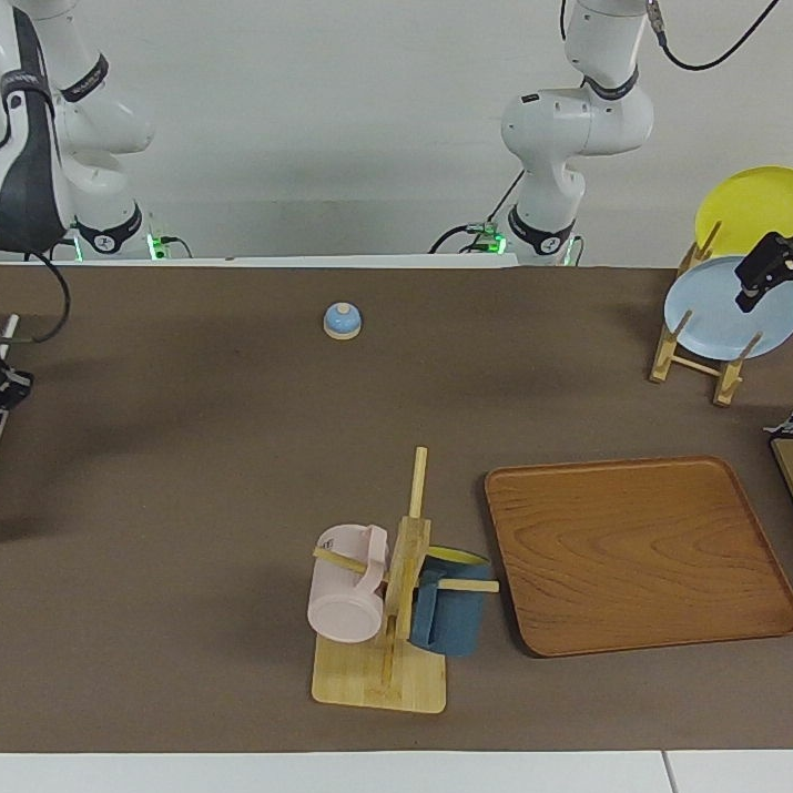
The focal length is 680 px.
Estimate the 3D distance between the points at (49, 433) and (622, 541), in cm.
84.1
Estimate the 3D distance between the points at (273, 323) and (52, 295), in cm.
39.2
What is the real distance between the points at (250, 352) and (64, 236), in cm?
48.6
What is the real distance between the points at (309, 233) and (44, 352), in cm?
104.6
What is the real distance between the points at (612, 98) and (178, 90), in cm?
99.5
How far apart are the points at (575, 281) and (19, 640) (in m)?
1.051
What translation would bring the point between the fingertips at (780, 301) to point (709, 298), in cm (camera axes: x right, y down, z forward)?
9.4, -4.8, 30.7
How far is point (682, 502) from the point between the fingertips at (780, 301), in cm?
33.3
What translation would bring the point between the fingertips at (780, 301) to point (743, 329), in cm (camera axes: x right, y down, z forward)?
15.3, 0.0, 31.4
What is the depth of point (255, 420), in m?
1.049
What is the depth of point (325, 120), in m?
1.695
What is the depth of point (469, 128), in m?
1.725
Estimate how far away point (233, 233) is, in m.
1.966
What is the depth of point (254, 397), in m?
1.075
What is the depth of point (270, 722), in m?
0.801
